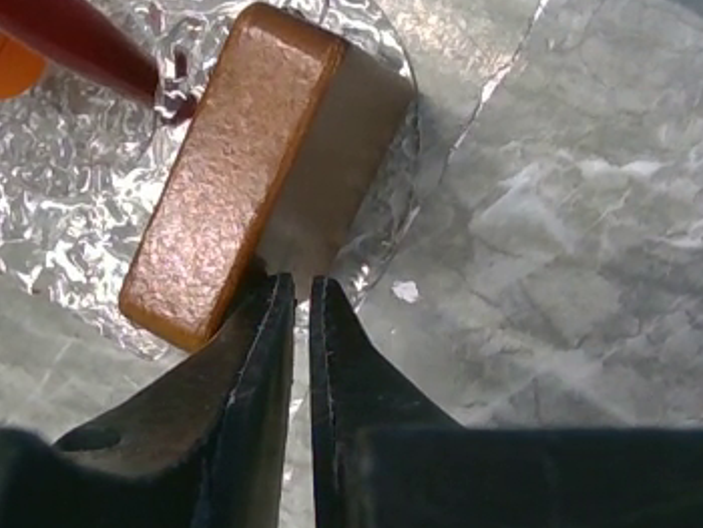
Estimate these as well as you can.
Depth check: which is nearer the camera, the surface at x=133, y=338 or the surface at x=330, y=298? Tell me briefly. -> Should be the surface at x=330, y=298.
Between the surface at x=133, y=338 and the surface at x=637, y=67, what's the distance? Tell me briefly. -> Straight line: 15.3 centimeters.
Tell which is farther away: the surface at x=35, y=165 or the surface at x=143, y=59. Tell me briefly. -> Looks like the surface at x=35, y=165.
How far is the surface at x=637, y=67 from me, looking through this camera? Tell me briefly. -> Approximately 18.9 centimeters.
